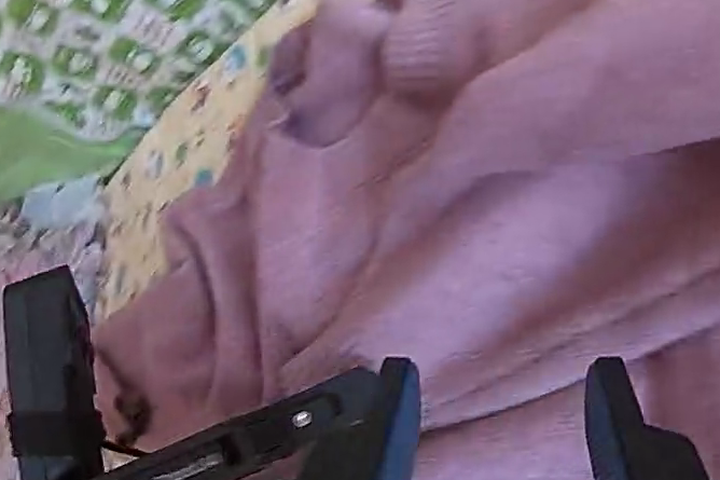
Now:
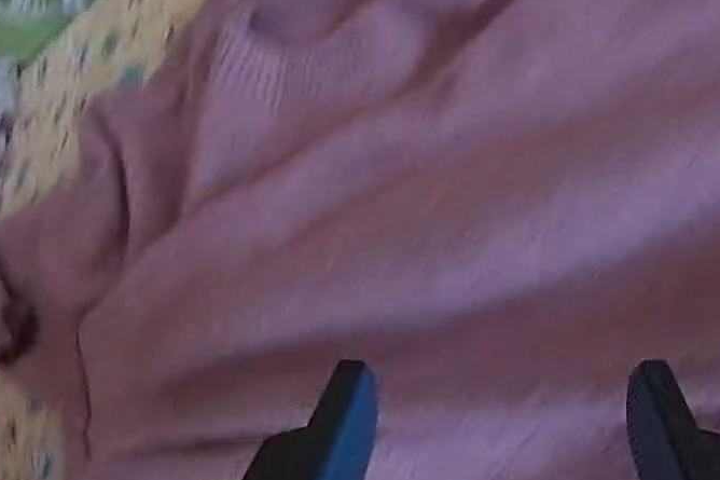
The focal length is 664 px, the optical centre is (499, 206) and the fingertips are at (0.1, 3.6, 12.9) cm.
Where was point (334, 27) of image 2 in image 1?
[359, 119]
